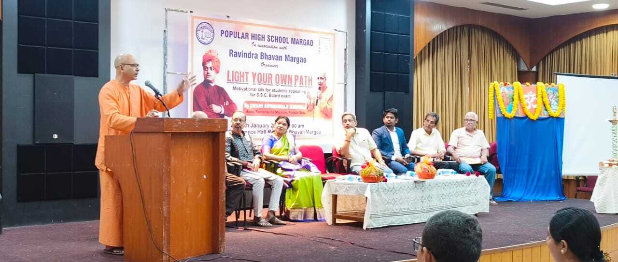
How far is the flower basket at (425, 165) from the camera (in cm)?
599.6
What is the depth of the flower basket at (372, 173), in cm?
562.9
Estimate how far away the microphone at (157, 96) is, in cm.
401.6
